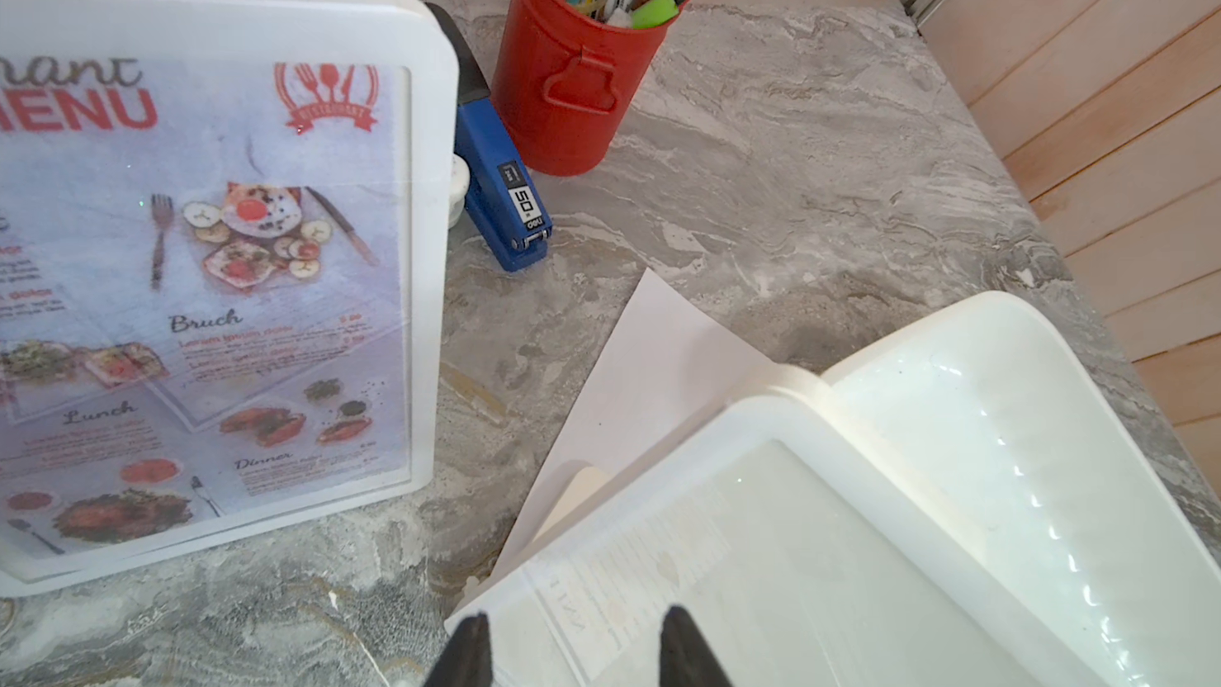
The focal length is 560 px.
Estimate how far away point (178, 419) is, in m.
0.173
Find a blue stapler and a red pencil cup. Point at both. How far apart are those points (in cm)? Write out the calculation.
Blue stapler: pixel (503, 206), depth: about 31.3 cm
Red pencil cup: pixel (569, 71), depth: about 29.9 cm
Difference across the image: about 7.5 cm
Depth difference = 31.3 - 29.9 = 1.4 cm
Total distance = sqrt(difference across the image^2 + depth difference^2) = sqrt(7.5^2 + 1.4^2) = 7.6 cm
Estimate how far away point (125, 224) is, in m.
0.122
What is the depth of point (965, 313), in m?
0.343
